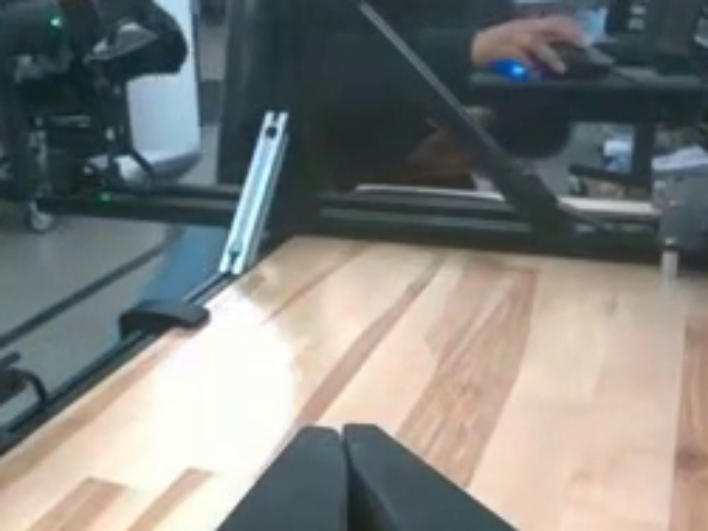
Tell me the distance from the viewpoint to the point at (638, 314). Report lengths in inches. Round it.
25 in
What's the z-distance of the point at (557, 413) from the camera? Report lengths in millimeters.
503 mm
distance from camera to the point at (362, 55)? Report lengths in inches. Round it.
31 in
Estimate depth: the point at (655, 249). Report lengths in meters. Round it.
0.72 m
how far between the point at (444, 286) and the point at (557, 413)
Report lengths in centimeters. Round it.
20 cm
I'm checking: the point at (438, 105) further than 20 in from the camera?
yep
